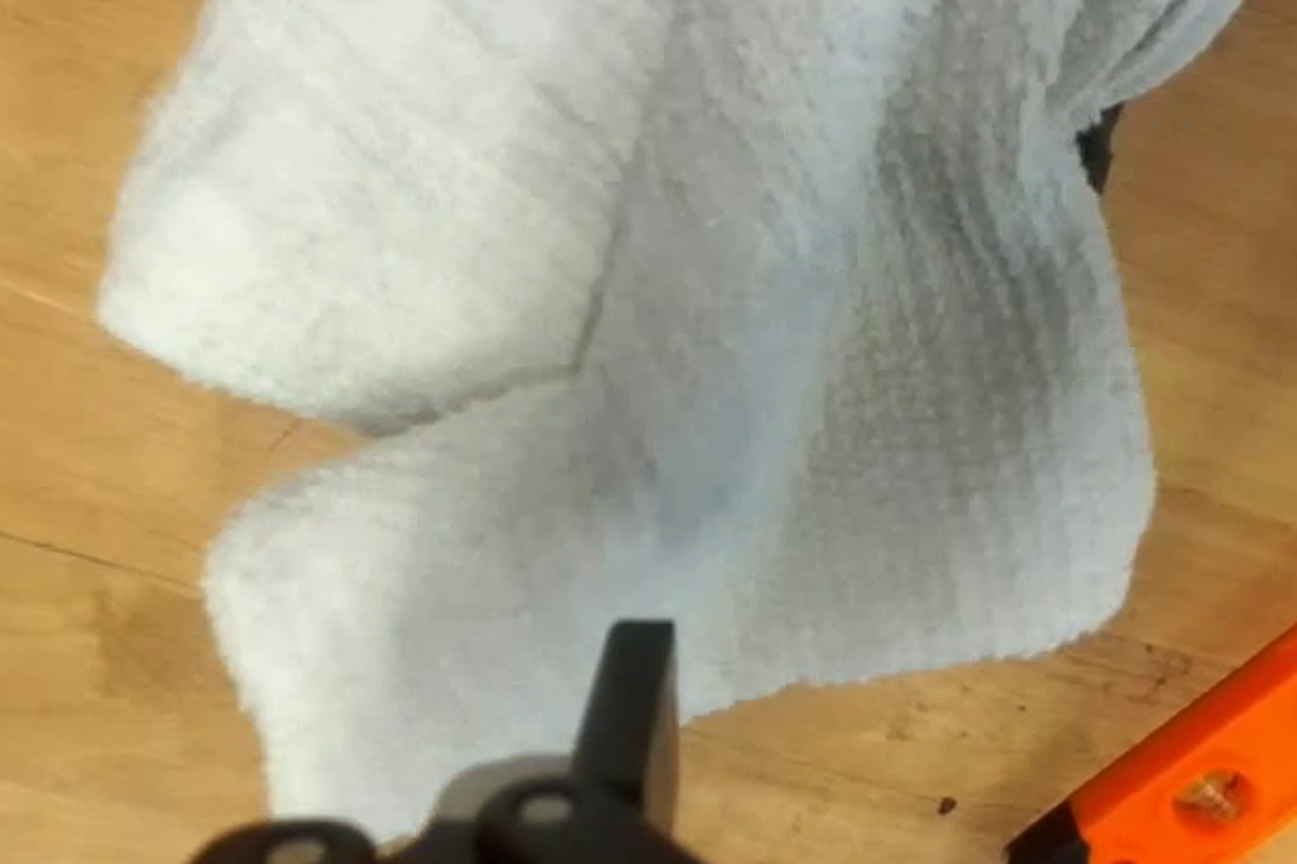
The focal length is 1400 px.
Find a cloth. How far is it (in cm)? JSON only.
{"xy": [788, 262], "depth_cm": 17.4}
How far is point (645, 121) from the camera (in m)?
0.18
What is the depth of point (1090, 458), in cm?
20.6
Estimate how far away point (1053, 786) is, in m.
0.41
